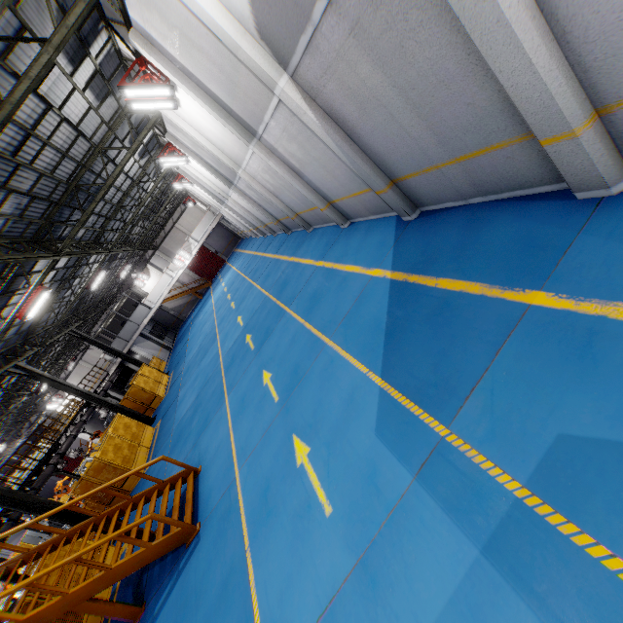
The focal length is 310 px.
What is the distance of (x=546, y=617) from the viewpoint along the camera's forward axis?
2410mm

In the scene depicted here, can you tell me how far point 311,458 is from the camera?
5695 millimetres

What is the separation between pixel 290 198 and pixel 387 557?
12.1 metres

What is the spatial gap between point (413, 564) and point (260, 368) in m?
7.47

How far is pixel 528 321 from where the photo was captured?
3850 millimetres

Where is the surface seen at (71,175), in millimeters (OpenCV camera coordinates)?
(-9701, -5490, 12594)

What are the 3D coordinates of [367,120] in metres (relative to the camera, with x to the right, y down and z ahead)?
(1.04, -3.56, 5.79)

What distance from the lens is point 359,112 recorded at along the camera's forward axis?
18.8ft

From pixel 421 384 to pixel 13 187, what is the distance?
1337 cm

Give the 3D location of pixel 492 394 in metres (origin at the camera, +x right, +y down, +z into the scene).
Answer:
(2.15, 0.99, 3.70)

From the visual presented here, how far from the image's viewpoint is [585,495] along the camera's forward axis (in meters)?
2.61

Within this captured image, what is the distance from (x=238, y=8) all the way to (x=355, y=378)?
678 cm

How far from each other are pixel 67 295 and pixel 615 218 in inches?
1119

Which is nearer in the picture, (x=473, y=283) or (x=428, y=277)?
(x=473, y=283)

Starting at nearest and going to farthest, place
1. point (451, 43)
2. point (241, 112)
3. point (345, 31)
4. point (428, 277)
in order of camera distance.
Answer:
point (451, 43)
point (345, 31)
point (428, 277)
point (241, 112)

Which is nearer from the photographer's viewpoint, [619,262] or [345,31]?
[619,262]

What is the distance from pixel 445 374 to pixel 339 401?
7.33 ft

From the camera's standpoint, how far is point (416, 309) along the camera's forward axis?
5.67 meters

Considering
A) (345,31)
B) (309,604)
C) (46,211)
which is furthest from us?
(46,211)

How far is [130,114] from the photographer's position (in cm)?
1396

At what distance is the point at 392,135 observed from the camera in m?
5.75

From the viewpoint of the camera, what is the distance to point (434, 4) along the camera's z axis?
3438 millimetres

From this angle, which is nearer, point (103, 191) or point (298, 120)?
point (298, 120)
